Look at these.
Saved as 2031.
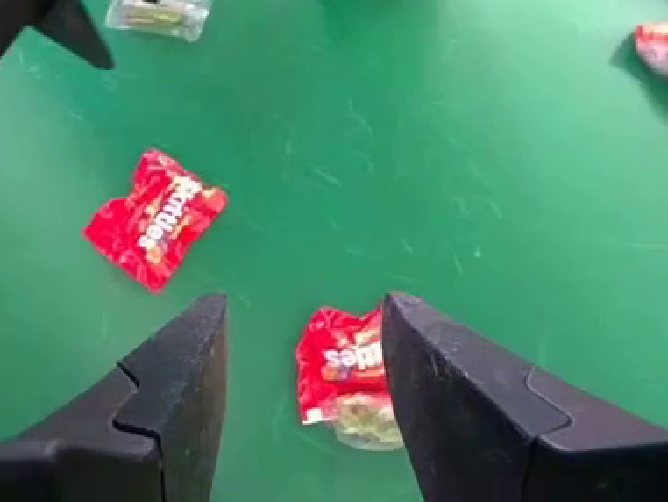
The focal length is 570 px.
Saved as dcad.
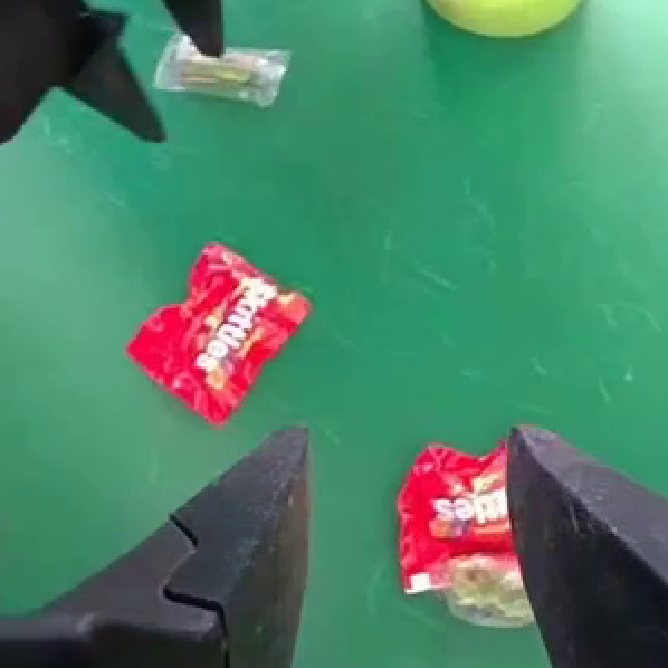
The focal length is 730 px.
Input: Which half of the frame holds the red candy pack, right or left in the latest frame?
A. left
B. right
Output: A. left
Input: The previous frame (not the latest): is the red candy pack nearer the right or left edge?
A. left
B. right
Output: A. left
